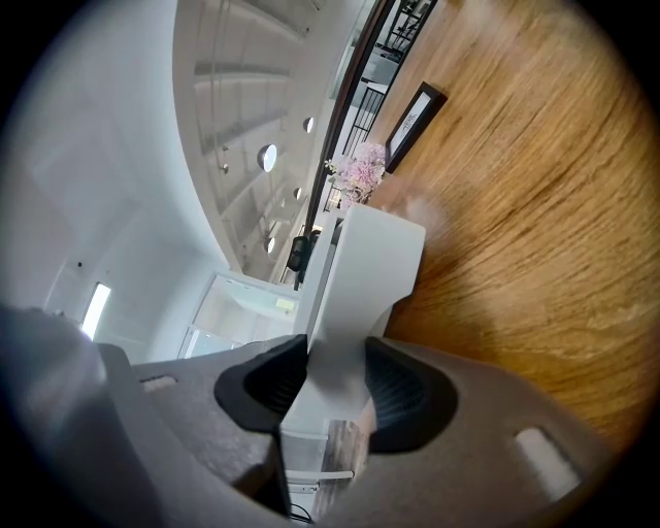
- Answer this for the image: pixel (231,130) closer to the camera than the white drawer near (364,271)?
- nope
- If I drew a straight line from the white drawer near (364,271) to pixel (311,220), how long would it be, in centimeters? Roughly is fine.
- Straight line: 136 centimeters.
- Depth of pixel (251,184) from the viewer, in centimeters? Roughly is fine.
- Pixel (251,184) sits about 391 centimeters away.
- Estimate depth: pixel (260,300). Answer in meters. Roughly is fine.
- 2.83 meters, roughly.
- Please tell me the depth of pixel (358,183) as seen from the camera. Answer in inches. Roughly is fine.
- It's about 12 inches away.
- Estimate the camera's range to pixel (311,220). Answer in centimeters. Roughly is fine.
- The camera is 140 centimeters from pixel (311,220).
